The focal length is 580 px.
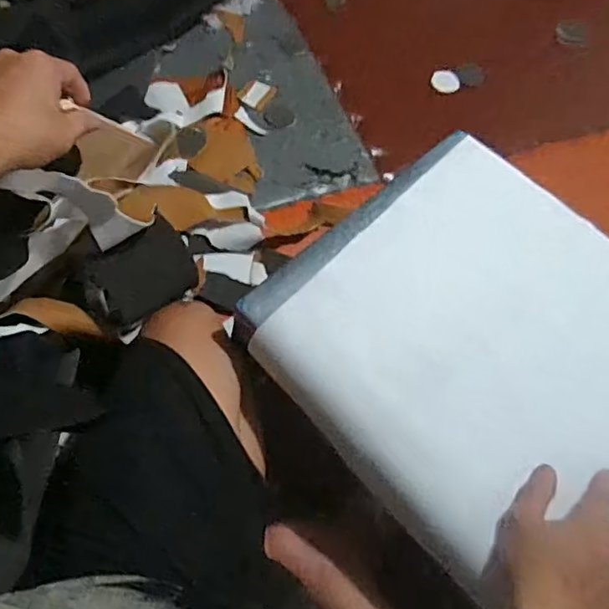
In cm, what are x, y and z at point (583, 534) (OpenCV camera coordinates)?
(22.4, 19.1, 57.2)

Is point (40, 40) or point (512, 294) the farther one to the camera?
point (40, 40)

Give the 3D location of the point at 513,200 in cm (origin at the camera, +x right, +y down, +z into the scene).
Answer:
(23.8, -13.0, 76.1)

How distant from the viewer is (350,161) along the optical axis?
1080 mm

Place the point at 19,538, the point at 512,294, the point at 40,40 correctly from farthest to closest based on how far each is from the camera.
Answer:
the point at 40,40, the point at 512,294, the point at 19,538

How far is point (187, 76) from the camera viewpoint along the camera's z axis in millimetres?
1092

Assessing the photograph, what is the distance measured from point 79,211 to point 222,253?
36.3cm

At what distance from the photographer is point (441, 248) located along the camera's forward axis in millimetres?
740

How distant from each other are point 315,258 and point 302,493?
0.329 meters

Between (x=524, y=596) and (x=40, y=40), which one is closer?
(x=524, y=596)

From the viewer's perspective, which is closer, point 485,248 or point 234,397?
point 234,397

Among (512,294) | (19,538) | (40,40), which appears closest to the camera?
(19,538)

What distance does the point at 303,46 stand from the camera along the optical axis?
1.176m

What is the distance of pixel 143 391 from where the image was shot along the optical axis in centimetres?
62.6

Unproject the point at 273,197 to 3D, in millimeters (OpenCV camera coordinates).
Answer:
(-66, -192, 1028)

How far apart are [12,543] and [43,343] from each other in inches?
8.44

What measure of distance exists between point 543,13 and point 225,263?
36.23 inches

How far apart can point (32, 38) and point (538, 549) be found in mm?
907

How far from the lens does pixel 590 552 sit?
1.865 ft

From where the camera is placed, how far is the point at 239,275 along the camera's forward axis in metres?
0.924

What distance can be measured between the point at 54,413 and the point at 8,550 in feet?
0.483

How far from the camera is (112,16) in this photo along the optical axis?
1.039 meters

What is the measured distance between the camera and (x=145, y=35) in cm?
108.3
